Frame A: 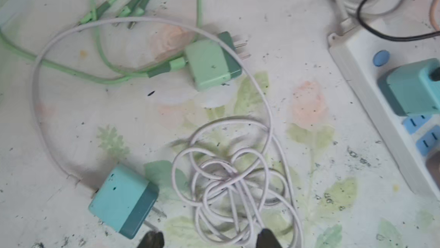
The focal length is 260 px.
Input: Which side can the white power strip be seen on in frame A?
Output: right
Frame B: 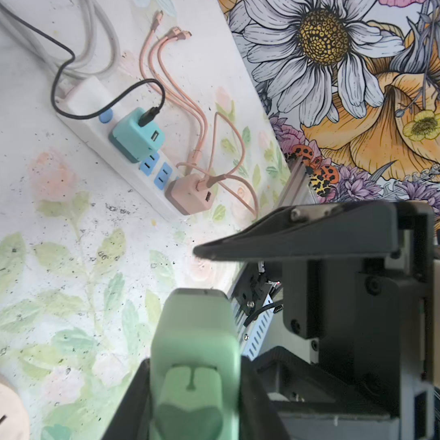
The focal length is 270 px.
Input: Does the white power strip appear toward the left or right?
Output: left
